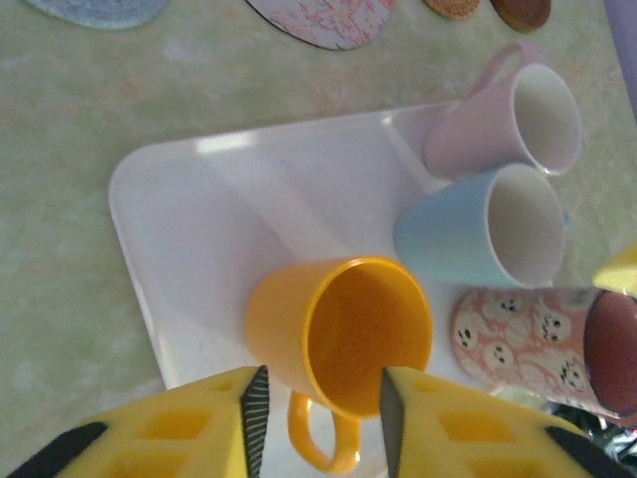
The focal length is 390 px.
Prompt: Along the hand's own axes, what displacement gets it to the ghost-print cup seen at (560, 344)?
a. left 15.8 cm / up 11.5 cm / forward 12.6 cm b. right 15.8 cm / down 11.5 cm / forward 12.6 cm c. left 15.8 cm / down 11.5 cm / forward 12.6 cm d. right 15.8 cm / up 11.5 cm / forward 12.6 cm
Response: b

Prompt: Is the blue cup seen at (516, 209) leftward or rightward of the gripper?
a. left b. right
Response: b

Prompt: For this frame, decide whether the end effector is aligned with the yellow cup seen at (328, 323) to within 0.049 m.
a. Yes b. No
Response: b

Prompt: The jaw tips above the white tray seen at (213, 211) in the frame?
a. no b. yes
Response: a

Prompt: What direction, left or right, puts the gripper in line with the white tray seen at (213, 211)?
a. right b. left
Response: b

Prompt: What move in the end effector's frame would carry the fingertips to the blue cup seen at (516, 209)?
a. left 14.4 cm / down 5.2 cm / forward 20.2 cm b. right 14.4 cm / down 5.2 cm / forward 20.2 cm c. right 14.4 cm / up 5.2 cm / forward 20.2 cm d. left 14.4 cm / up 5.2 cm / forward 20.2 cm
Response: b

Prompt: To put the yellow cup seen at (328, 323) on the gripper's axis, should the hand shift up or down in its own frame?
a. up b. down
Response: b

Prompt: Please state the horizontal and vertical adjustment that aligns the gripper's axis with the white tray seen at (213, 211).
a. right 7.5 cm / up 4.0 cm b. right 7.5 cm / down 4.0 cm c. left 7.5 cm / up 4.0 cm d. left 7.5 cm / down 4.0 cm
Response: d

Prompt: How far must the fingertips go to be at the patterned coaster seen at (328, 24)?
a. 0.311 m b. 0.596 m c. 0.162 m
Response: a

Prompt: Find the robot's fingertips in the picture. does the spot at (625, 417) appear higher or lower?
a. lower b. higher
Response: a

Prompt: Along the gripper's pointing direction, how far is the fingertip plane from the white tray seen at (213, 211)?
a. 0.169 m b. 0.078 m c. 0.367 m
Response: a

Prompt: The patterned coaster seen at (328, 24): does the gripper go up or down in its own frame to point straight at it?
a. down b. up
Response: b

